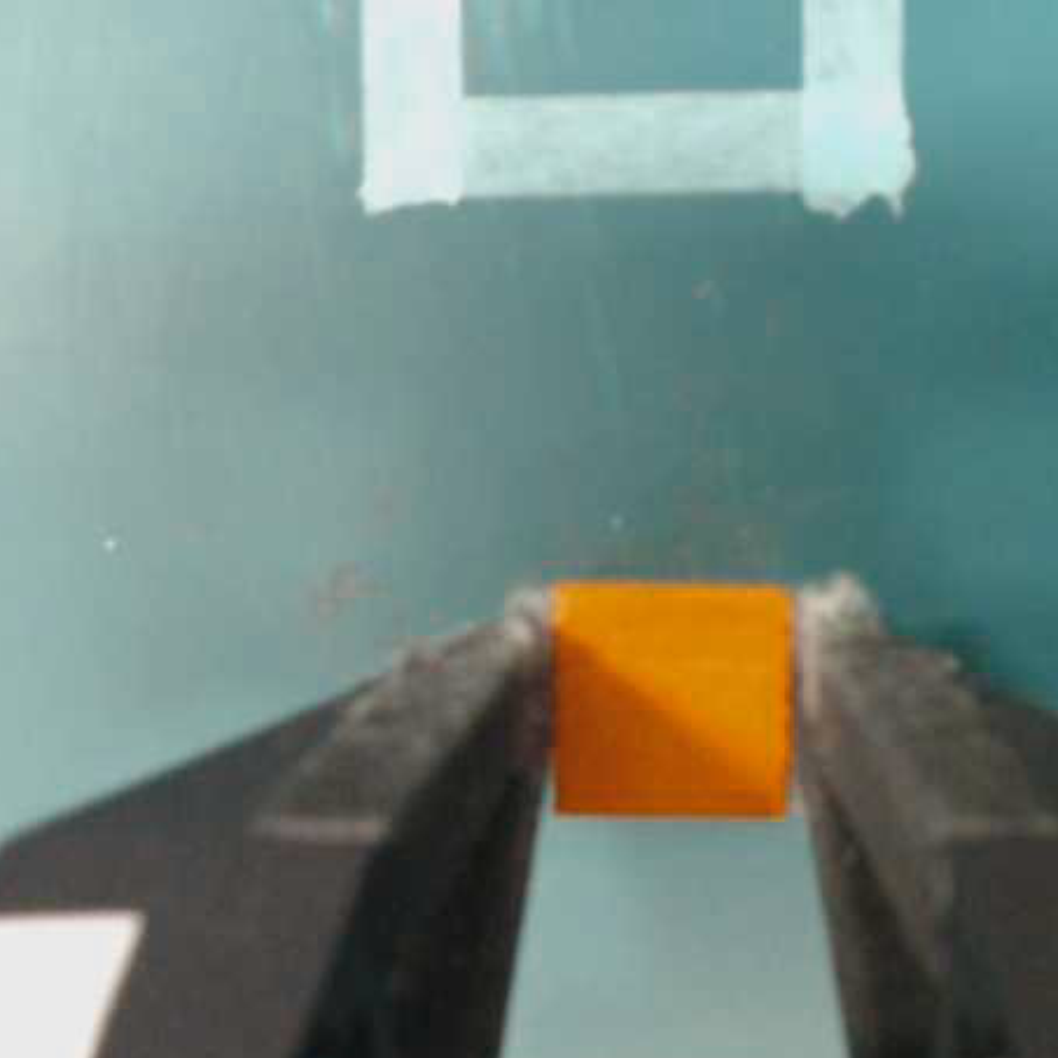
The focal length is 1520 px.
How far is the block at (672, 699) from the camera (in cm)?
15.8
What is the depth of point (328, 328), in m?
0.185
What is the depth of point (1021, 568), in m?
0.185
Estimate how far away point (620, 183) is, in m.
0.185
